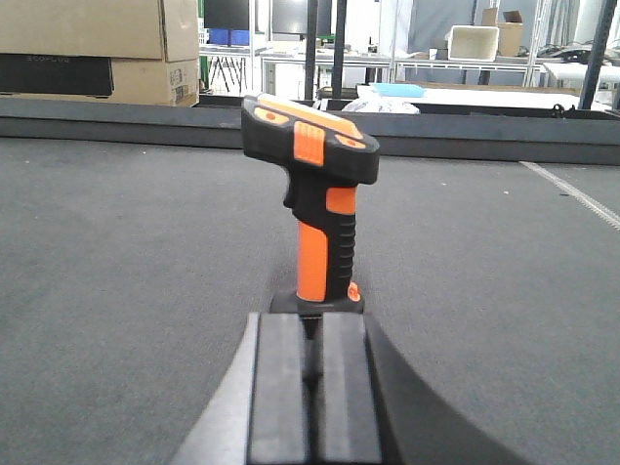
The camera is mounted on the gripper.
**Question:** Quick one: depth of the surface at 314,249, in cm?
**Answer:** About 36.8 cm from the camera.

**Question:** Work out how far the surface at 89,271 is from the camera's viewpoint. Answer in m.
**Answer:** 0.488 m, roughly.

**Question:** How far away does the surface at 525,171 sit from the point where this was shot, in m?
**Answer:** Close to 0.871 m.

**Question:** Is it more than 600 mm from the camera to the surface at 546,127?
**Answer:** yes

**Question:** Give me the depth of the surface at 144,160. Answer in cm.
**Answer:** It's roughly 86.7 cm from the lens.

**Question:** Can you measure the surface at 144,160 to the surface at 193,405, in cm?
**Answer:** I'd say 63.8 cm.

